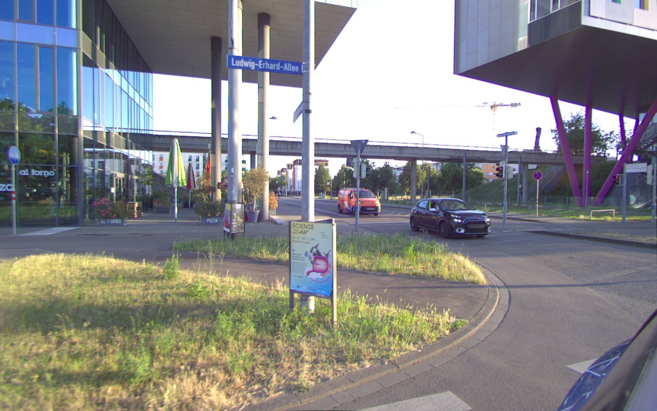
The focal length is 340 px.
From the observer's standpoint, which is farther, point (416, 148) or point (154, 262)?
point (416, 148)

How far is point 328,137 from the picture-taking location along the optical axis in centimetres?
3965

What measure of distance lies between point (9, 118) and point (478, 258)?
58.3ft

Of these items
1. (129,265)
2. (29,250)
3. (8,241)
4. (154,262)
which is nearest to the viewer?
(129,265)

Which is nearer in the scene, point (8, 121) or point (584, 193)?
point (8, 121)

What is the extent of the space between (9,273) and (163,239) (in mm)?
5263

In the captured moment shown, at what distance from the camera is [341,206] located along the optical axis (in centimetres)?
2684

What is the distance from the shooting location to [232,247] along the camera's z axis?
9.19 metres

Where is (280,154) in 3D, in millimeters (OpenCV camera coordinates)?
(-5330, -5500, 41061)

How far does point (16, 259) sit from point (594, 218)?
29252 mm

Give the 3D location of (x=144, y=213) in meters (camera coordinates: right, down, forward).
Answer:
(-12.90, 0.82, 24.34)

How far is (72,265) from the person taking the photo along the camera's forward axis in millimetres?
6459

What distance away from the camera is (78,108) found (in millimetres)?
14203

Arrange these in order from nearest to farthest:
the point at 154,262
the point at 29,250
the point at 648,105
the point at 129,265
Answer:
the point at 129,265 → the point at 154,262 → the point at 29,250 → the point at 648,105

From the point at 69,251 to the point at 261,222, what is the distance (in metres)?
9.39

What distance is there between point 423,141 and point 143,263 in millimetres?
37831

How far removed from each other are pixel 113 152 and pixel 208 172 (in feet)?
16.1

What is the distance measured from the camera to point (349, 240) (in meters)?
10.9

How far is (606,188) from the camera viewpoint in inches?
1525

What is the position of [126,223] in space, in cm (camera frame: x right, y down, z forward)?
(-965, 101, 1657)

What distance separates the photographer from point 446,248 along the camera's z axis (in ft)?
29.9

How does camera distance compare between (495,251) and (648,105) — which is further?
(648,105)

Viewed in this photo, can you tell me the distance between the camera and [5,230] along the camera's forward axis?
42.6 feet
